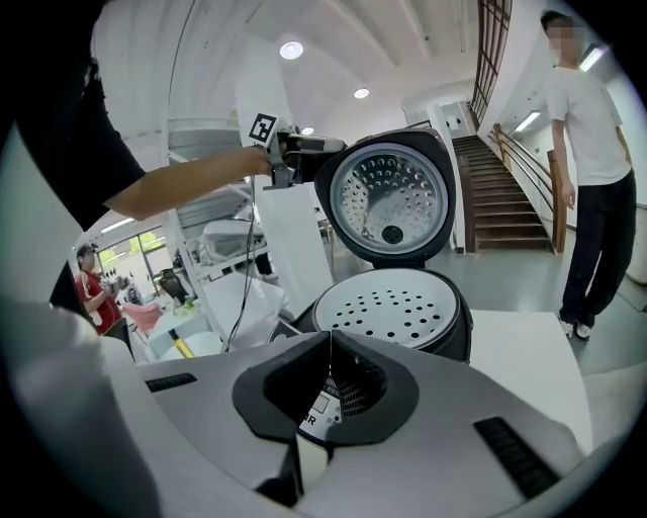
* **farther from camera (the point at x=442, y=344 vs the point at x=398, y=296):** The point at x=398, y=296
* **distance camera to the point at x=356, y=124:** 5079 millimeters
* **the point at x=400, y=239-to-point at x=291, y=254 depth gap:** 457 millimeters
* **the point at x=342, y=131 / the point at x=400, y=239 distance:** 7335 millimeters
